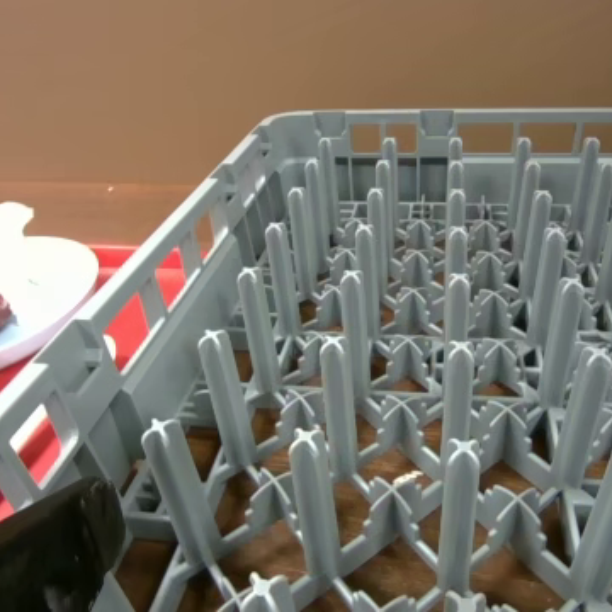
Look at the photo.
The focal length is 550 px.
Operator: With respect to the gripper, is the rack @ x=517, y=391 located on the left or on the right?
Robot: Right.
